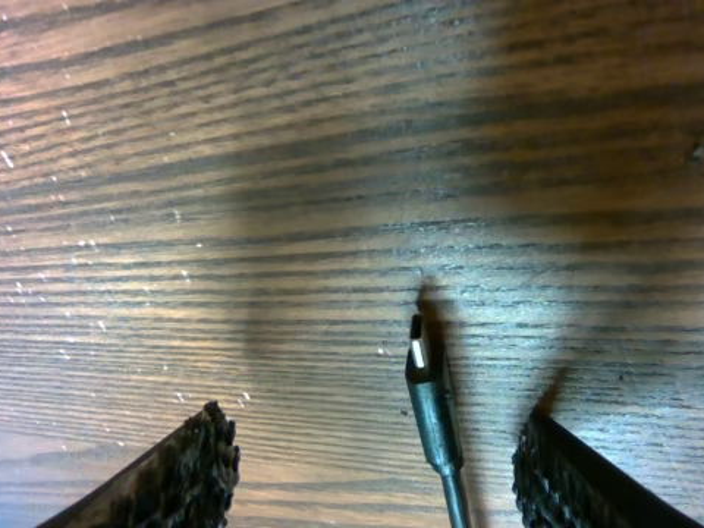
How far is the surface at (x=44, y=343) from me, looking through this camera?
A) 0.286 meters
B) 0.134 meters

B

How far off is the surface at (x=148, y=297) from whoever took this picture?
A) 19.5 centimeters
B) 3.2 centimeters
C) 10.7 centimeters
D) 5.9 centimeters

C

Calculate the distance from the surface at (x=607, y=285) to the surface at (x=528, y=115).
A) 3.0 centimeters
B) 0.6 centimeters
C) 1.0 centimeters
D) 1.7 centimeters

A

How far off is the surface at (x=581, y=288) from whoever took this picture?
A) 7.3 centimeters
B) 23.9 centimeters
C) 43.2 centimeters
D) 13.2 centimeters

A

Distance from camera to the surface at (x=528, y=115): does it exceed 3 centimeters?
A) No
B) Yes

B

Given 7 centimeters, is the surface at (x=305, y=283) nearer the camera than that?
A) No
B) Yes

A

